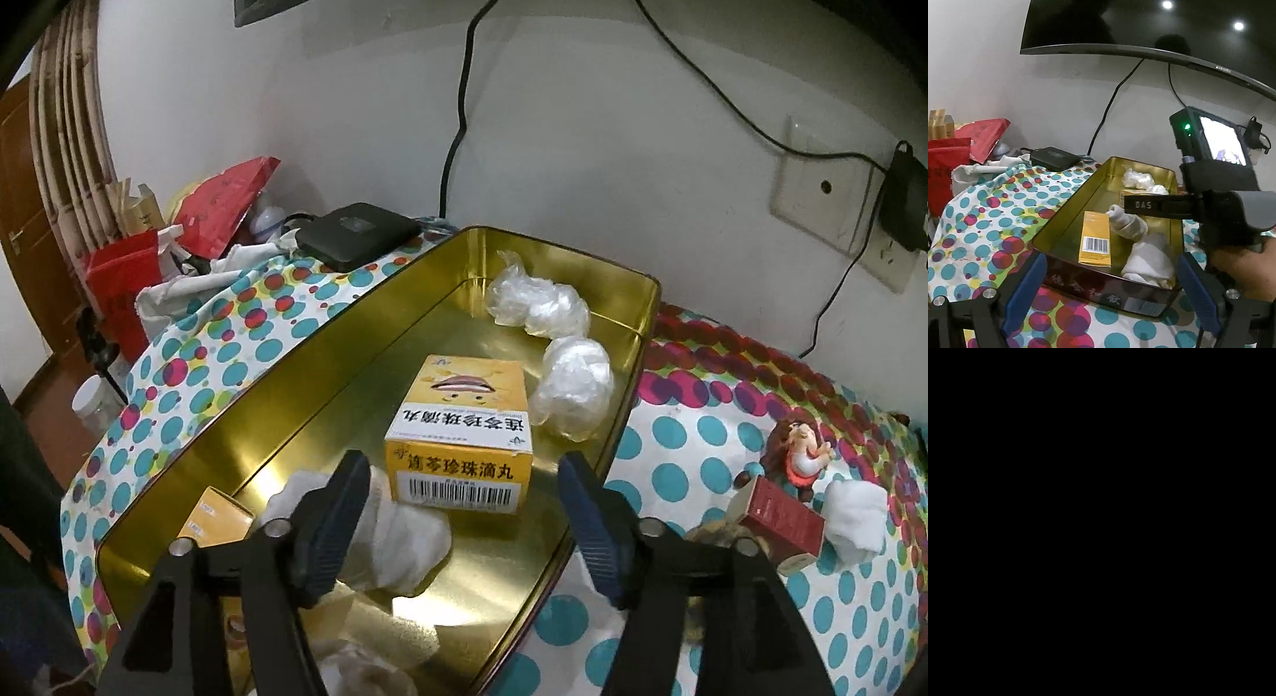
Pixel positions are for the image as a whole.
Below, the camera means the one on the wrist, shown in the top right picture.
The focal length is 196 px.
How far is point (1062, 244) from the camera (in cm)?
25.5
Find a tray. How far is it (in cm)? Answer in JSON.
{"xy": [1063, 212], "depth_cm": 25.0}
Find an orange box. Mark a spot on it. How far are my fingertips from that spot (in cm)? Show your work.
Where the fingertips would meet: at (1110, 249), depth ~ 13.1 cm
Orange box: at (1095, 238), depth ~ 19.8 cm
Forward = object depth - fingertip depth = 19.8 - 13.1 = 6.7 cm
Right of the fingertips ~ -1.6 cm
Down from the fingertips ~ 0.7 cm
Straight-line distance = sqrt(forward**2 + right**2 + down**2) = sqrt(6.7**2 + (-1.6)**2 + 0.7**2) = 6.9 cm
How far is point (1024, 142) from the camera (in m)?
0.58
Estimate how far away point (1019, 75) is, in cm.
47.6
